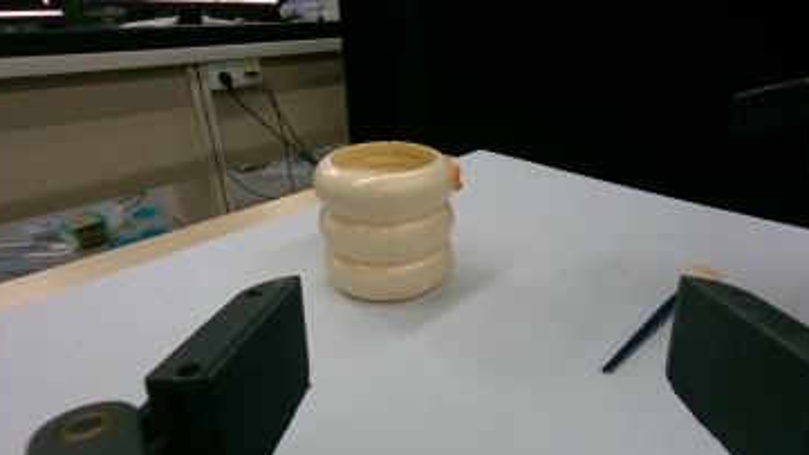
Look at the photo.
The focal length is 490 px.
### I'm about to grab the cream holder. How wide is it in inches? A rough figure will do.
4 in.

